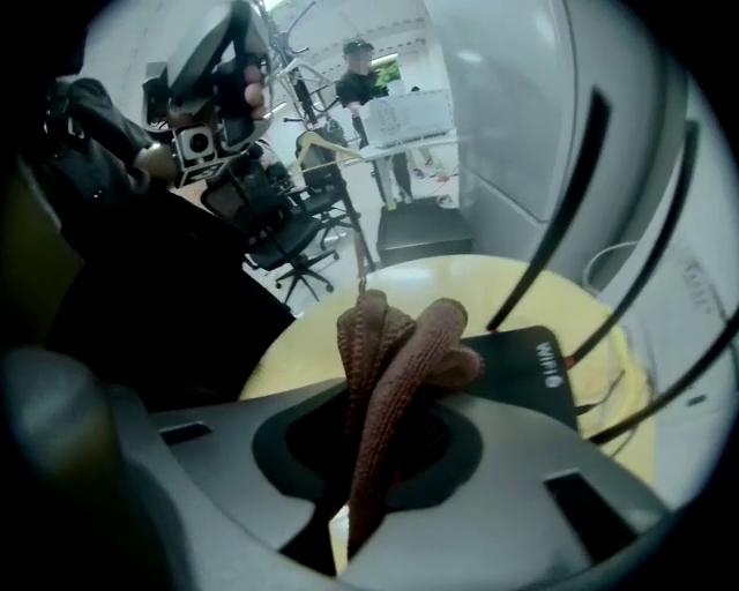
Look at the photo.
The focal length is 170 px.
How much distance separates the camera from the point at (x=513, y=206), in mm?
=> Depth: 362 mm.
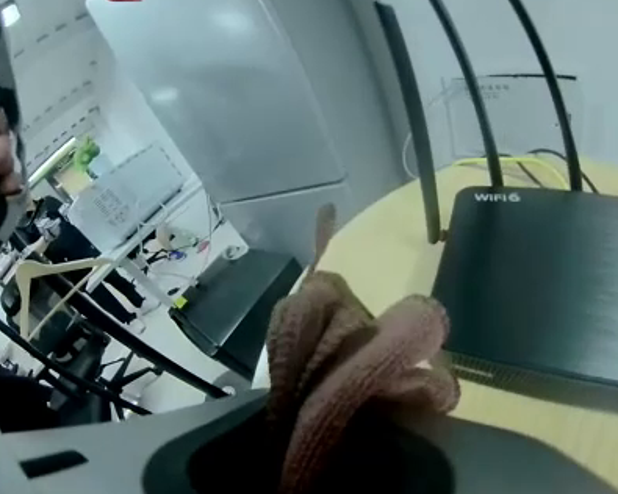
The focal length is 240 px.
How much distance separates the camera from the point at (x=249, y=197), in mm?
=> Depth: 702 mm.
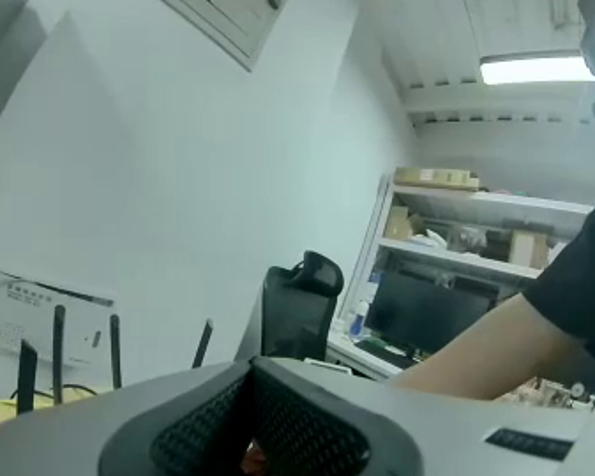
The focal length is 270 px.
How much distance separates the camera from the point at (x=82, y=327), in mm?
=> Depth: 496 mm.
